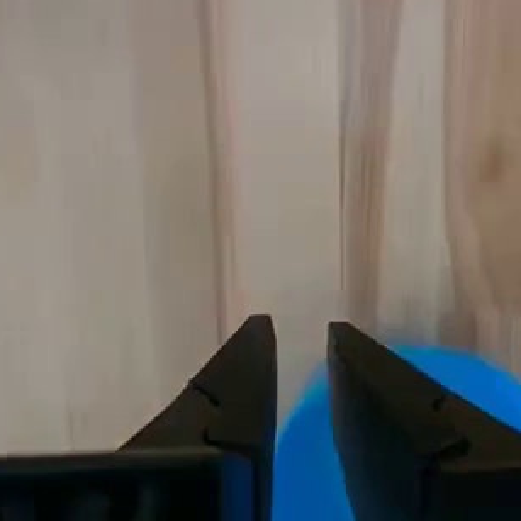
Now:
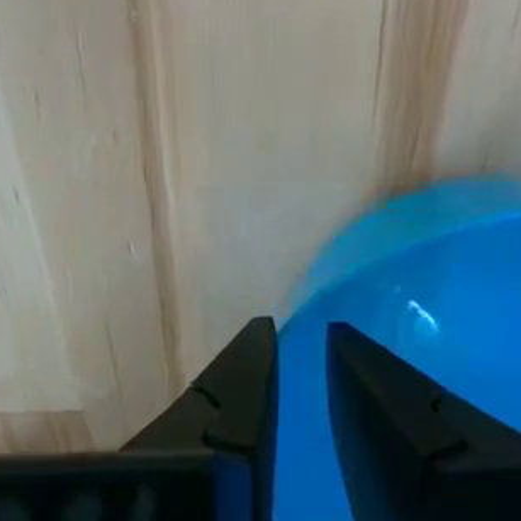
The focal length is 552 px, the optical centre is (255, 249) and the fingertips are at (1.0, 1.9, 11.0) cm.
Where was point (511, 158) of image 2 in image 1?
[421, 322]
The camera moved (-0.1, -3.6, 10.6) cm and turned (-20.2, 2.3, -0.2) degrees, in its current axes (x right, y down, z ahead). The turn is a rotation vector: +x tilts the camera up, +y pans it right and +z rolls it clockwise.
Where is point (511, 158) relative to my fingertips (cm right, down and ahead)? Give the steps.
Match in image 1: (421, 322)
Lens distortion: small
Corrected for the turn = (421, 322) rotated by (20.2, -2.3, 0.2) degrees = (399, 126)
Shift in x = 399 - 511 = -112 px
Pixels from centre = 399 - 255 = 144 px
Depth = (focal length × move right - pixels from centre × move ahead) / shift = (552 × (-0.1) - 144 × 10.6) / (-112) = (-55.2 - 1526.4) / (-112) = -1581.6 / (-112) = 14.1 cm
Right of the camera = (x - centre x) × depth / focal length = (511 - 255) × 14.1 / 552 = 6.5 cm
Down from the camera = (y - centre y) × depth / focal length = (158 - 249) × 14.1 / 552 = -2.3 cm
From the fingertips = (right, down, depth) - fingertips = (6.5, -2.3, 14.1) - (1.0, 1.9, 11.0) = (5.5, -4.2, 3.1) cm
Would the fingertips close on that exact spot? no
